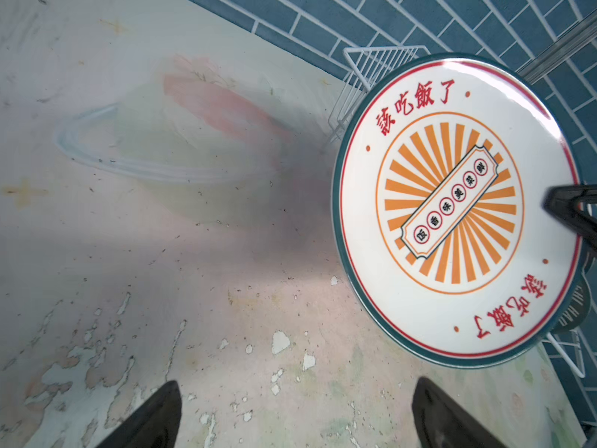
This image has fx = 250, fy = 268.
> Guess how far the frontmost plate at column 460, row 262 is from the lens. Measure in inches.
Around 6.2 inches
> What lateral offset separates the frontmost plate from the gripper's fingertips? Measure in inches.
4.1 inches right
